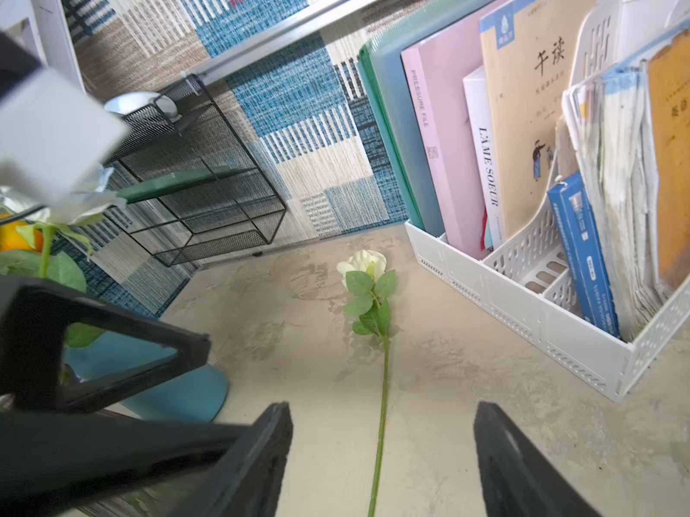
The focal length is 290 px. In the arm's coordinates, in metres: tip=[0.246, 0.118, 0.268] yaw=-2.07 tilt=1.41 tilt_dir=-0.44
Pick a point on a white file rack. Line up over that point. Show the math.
White file rack: pixel (609, 363)
Where the gripper would land: below the image
Gap right in the image ~ 0.148 m
Gap up in the image ~ 0.116 m
Image right, in the arm's axes = (cos(yaw), sin(yaw)) = (cos(-2.07), sin(-2.07)) = (-0.479, -0.878)
Image up, in the arm's axes = (-sin(yaw), cos(yaw)) = (0.878, -0.479)
Move = gap right * image right + gap up * image up = 0.148 * (-0.479, -0.878) + 0.116 * (0.878, -0.479) = (0.031, -0.186) m
Target = tip + move = (0.246, 0.118) + (0.031, -0.186) = (0.277, -0.068) m
Distance to move = sqrt(0.031**2 + (-0.186)**2) = 0.189 m
Lined up to begin with (within 0.02 m)? 0.189 >= 0.02, so no
